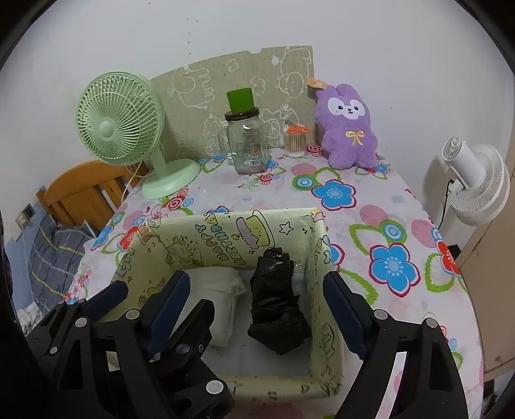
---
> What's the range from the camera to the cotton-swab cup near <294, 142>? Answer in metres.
The cotton-swab cup near <294, 142> appears at a camera distance of 0.439 m.
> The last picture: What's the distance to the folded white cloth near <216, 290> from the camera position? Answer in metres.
Looking through the camera, the folded white cloth near <216, 290> is about 0.197 m away.
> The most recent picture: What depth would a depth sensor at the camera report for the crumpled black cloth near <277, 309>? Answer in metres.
Measured from the camera, the crumpled black cloth near <277, 309> is 0.168 m away.
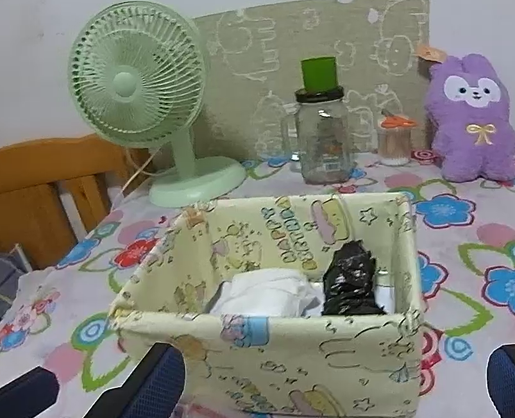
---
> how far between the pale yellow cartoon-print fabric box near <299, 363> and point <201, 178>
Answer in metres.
The segment joining the pale yellow cartoon-print fabric box near <299, 363> and point <201, 178> has a length of 0.473 m.
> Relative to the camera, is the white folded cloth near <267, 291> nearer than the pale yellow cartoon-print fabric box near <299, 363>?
No.
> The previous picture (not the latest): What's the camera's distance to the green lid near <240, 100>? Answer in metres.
The green lid near <240, 100> is at a depth of 0.337 m.
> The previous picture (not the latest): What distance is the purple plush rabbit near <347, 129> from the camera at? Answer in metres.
In camera coordinates, the purple plush rabbit near <347, 129> has a depth of 0.359 m.
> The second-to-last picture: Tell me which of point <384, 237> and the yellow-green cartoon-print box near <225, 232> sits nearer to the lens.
Between point <384, 237> and the yellow-green cartoon-print box near <225, 232>, the lens is nearest to the yellow-green cartoon-print box near <225, 232>.
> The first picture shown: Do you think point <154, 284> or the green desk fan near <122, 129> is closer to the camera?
In the depth comparison of point <154, 284> and the green desk fan near <122, 129>, the closer one is point <154, 284>.
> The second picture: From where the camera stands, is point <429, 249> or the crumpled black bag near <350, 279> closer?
Looking at point <429, 249> and the crumpled black bag near <350, 279>, what sits nearer the lens is the crumpled black bag near <350, 279>.
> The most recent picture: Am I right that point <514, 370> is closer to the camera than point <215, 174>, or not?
Yes.
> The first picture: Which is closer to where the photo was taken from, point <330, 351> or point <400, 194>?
Of point <330, 351> and point <400, 194>, the camera is closer to point <330, 351>.
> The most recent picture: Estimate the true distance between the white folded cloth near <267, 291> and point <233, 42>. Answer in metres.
Between the white folded cloth near <267, 291> and point <233, 42>, the distance is 0.508 m.
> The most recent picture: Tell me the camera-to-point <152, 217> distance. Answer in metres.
The distance between the lens and point <152, 217> is 0.612 m.
